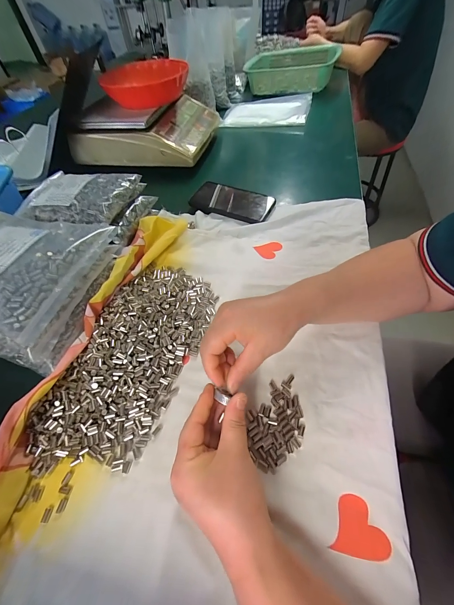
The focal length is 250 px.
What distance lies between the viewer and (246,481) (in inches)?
7.57

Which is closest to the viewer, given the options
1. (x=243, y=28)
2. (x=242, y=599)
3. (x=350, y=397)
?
(x=242, y=599)

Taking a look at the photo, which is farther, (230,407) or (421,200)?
(421,200)

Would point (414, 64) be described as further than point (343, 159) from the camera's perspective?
Yes

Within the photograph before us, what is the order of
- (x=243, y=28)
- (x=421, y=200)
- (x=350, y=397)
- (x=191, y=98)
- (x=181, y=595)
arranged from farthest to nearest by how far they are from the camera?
(x=421, y=200)
(x=243, y=28)
(x=191, y=98)
(x=350, y=397)
(x=181, y=595)

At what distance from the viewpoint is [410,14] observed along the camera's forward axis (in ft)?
2.65

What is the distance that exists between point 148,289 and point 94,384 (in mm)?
153

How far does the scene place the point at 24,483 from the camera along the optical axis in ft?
0.83

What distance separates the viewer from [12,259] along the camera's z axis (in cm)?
29.9

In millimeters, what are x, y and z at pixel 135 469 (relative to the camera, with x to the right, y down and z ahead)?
(-92, 169, 257)

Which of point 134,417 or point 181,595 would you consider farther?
point 134,417

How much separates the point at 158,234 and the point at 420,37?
1.21 m

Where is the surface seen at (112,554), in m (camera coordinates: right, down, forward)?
(-0.098, 0.217, 0.219)

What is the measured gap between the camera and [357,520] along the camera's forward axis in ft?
0.71

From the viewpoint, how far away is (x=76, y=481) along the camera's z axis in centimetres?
25.4

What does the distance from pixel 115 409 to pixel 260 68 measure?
1.07 metres

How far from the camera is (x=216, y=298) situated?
374mm

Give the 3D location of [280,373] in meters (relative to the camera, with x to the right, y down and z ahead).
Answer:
(0.063, 0.084, 0.301)

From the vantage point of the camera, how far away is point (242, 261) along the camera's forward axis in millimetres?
417

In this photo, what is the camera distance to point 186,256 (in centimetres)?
43.3

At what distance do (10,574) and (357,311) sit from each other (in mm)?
404

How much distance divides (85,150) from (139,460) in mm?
681

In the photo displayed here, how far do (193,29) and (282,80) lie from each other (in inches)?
12.07
